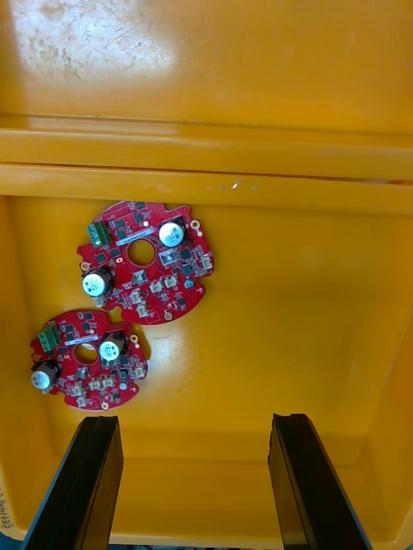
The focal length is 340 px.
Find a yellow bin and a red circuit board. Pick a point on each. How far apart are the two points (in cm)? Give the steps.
Yellow bin: at (292, 148), depth ≈ 15.5 cm
Red circuit board: at (99, 384), depth ≈ 27.5 cm
Gap in the image plane ≈ 19.5 cm
Depth gap = 27.5 - 15.5 = 12.0 cm
Distance = √(gap in the image plane² + depth gap²) = √(19.5² + 12.0²) = 22.9 cm
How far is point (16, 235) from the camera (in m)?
0.24
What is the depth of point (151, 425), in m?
0.31
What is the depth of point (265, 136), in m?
0.17
